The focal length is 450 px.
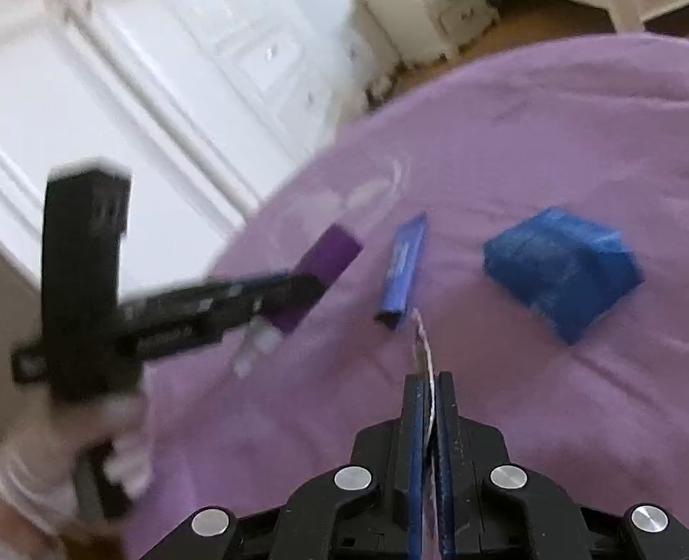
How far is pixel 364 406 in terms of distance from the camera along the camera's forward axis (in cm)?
22.4

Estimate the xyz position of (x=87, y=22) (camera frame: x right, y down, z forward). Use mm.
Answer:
(-515, -481, 658)

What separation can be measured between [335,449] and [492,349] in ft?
0.302

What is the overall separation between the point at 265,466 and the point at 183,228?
2.039 ft

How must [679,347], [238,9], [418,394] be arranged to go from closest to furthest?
[418,394] → [679,347] → [238,9]

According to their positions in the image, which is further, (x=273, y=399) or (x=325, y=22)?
(x=325, y=22)

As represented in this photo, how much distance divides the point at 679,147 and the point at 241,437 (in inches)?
12.34

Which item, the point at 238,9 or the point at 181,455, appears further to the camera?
the point at 238,9

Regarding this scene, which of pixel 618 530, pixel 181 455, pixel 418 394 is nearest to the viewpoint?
pixel 618 530

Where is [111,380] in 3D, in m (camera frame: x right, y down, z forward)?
(-0.119, 0.049, 0.203)

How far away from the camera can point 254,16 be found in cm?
147.1

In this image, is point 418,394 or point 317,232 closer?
point 418,394

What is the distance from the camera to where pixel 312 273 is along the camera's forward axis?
25.9cm

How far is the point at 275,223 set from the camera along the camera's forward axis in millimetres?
472

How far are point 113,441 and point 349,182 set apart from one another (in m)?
0.304

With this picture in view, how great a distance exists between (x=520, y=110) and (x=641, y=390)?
25.7 cm

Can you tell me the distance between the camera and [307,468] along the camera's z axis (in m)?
0.219

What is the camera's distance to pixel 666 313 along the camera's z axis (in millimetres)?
145

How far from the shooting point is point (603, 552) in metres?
0.056

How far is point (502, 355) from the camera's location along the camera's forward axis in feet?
0.623

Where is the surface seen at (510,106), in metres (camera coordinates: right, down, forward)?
(0.131, -0.143, 0.332)

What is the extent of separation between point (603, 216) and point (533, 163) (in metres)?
0.079

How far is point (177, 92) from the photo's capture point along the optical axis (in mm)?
855
